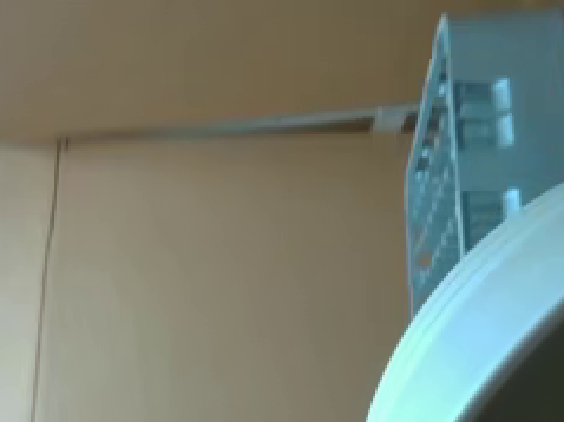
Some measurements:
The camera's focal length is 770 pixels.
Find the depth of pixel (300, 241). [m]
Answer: 1.171m
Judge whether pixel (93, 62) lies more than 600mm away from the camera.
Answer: yes
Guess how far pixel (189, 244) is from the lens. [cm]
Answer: 116.4cm
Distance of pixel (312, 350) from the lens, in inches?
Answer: 44.3in
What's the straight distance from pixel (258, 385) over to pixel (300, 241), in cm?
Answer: 22.5cm
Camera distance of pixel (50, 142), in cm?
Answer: 117.0cm
